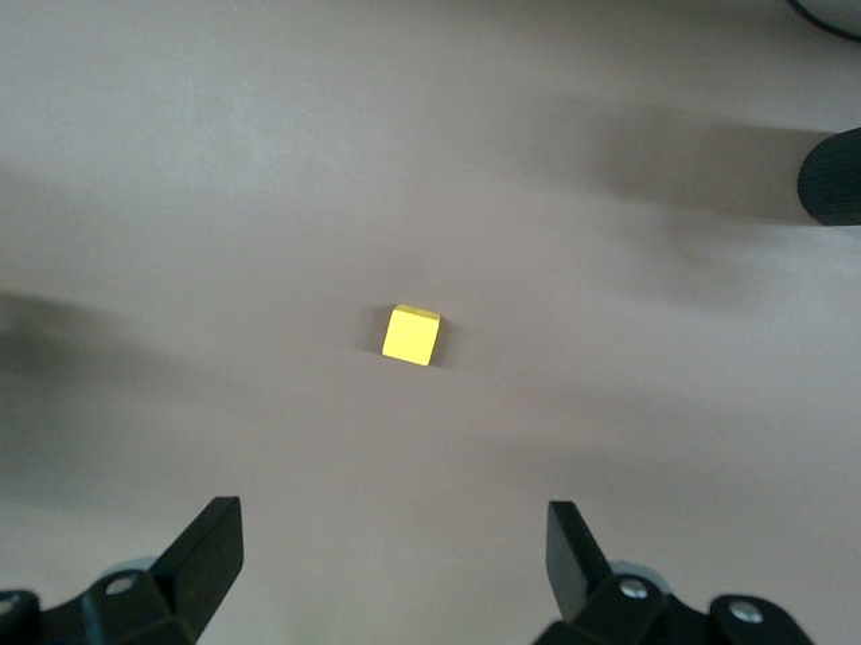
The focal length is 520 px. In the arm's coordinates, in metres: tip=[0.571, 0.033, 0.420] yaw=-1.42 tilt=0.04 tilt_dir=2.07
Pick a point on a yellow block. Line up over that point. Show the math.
Yellow block: pixel (413, 328)
Going straight down, the gripper lands at: (434, 334)
Error right in the image: about -0.021 m
Error up in the image: about 0.007 m
Image right, in the arm's axes = (cos(yaw), sin(yaw)) = (cos(-1.42), sin(-1.42)) = (0.150, -0.989)
Image up, in the arm's axes = (-sin(yaw), cos(yaw)) = (0.989, 0.150)
Move = error right * image right + error up * image up = -0.021 * (0.150, -0.989) + 0.007 * (0.989, 0.150) = (0.004, 0.022) m
Target = tip + move = (0.571, 0.033) + (0.004, 0.022) = (0.575, 0.055) m
Length of the move = sqrt(0.004^2 + 0.022^2) = 0.022 m
Already lined up (within 0.02 m)? 0.022 >= 0.02, so no
